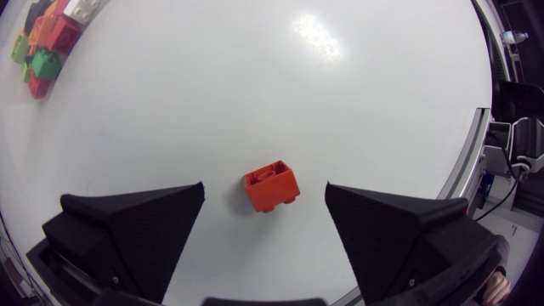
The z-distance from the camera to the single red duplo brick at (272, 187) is 12 centimeters.
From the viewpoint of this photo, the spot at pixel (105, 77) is 12 centimeters away.
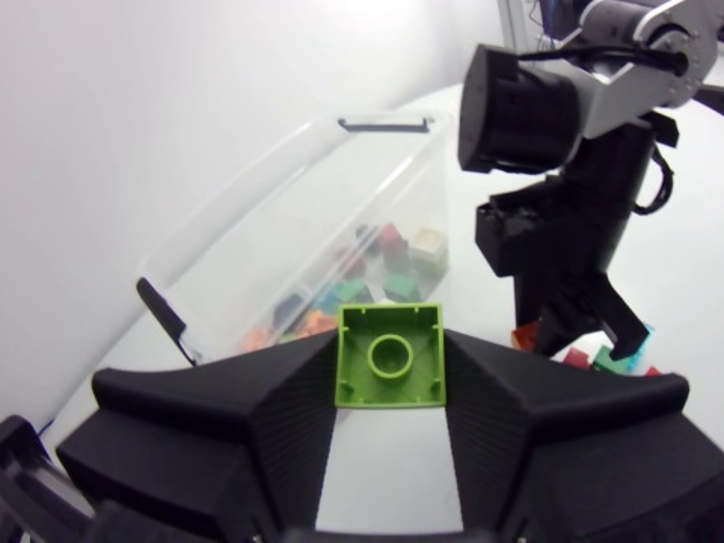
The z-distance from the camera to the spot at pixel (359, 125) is 36 centimeters.
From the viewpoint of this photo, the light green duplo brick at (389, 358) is 11 centimeters away.
